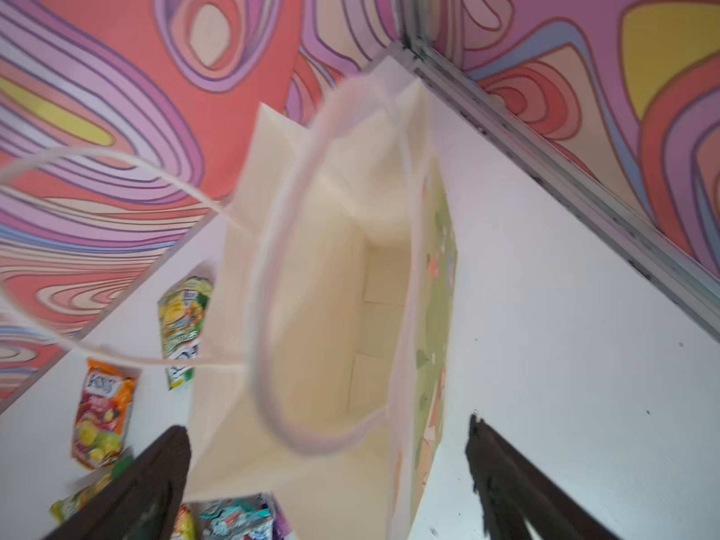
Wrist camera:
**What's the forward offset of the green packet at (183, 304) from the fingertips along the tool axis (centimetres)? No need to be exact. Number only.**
34

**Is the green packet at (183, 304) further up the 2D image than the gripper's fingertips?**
yes

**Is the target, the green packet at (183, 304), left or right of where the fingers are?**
left

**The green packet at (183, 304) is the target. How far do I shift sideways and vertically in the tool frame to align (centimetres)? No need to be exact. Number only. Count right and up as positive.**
(-21, -17)

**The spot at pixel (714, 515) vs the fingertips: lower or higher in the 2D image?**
lower

